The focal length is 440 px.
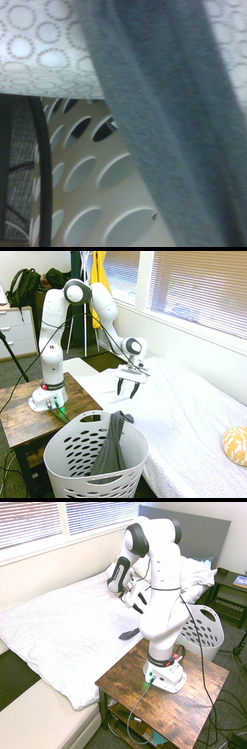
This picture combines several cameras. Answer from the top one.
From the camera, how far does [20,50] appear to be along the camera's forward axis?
24.0 centimetres

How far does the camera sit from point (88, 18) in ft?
0.75

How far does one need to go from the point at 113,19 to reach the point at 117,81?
1.37 inches

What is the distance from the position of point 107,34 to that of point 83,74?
0.04 metres

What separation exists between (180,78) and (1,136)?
0.16 metres

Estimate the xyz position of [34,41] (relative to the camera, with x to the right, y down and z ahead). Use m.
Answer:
(-0.048, -0.045, 0.240)

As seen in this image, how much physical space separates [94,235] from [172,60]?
194mm

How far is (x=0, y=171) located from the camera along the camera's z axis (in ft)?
1.03

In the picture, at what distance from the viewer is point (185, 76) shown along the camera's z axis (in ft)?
0.80

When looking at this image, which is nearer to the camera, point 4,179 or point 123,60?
point 123,60

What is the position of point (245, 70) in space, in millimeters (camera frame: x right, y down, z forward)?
(74, -32, 268)

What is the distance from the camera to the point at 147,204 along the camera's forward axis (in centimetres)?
35.1

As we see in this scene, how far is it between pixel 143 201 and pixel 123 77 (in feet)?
0.52

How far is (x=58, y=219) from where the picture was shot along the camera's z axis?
443mm

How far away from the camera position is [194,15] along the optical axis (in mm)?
248

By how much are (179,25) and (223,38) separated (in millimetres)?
36

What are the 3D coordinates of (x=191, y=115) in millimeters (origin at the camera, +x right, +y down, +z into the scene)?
(37, -4, 242)

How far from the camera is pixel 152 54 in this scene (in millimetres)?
244

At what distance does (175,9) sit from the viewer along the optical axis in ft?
0.81
